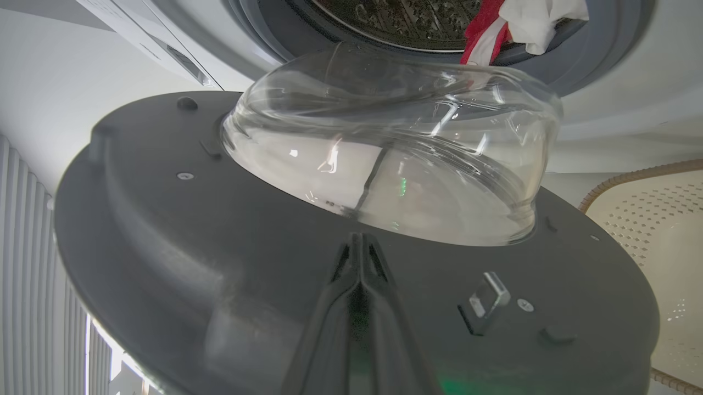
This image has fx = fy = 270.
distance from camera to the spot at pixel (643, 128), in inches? Around 10.6 in.
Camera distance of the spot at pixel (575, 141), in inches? Around 13.6 in.
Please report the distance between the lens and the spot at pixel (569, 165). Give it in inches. Around 16.9 in.
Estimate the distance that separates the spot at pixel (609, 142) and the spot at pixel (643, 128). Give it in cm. Around 5.2 cm.
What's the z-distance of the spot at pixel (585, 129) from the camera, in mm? Around 313 mm.
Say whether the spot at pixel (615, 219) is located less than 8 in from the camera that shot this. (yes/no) No.
